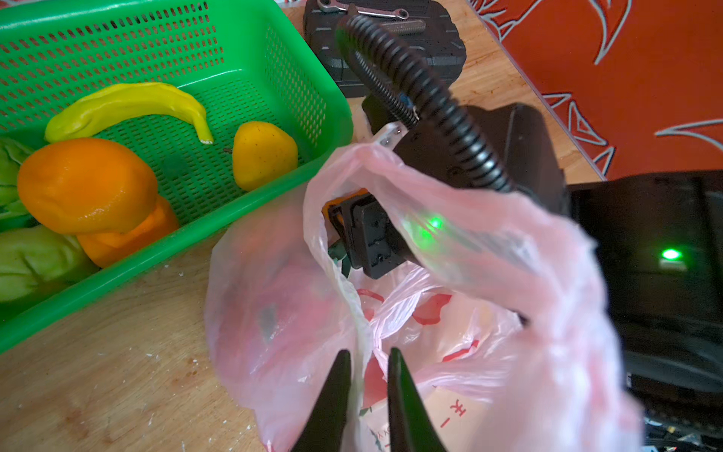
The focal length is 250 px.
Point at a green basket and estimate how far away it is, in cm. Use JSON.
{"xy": [227, 49], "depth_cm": 34.7}
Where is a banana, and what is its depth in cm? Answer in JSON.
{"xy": [124, 101], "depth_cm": 29.1}
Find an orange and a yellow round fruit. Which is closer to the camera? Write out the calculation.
Orange: pixel (86, 184), depth: about 18.9 cm
Yellow round fruit: pixel (264, 148), depth: about 26.2 cm
Comparison: 18.9 < 26.2
Closer to the camera: orange
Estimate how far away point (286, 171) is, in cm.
27.5
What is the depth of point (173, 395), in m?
0.244
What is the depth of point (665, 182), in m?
0.116
